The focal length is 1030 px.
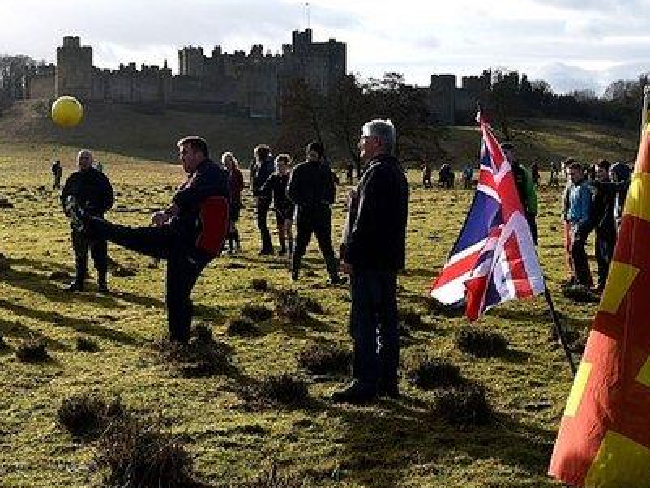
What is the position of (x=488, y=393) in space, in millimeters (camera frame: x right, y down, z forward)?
(1550, 1414, 9803)

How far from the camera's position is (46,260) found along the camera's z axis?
69.8 ft

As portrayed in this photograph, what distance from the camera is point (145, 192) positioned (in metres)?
49.9

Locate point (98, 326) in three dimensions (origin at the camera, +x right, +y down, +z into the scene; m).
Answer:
(-2.95, 1.07, 13.32)

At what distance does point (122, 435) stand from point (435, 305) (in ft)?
26.2

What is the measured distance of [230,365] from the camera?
1090cm

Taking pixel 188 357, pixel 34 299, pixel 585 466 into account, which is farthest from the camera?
pixel 34 299

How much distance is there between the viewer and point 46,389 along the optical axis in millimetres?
9849

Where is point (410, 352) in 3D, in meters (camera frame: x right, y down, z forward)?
(0.96, 1.22, 11.60)

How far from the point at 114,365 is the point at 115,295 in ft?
17.3

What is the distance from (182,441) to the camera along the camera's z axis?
7.95 m

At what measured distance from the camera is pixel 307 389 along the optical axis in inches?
379

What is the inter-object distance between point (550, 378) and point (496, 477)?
3164 millimetres

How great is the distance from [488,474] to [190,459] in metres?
2.14

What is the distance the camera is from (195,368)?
1044 cm

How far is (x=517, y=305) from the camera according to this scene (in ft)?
48.3

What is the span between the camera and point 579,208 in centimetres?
1632

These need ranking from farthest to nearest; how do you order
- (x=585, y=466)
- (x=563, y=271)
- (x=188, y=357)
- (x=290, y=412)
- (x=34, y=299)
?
(x=563, y=271), (x=34, y=299), (x=188, y=357), (x=290, y=412), (x=585, y=466)

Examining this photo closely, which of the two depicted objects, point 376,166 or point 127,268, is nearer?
point 376,166

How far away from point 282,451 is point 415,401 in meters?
1.91

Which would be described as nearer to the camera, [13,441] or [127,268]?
[13,441]

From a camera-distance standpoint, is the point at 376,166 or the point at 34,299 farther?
the point at 34,299

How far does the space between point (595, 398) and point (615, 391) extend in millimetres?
125
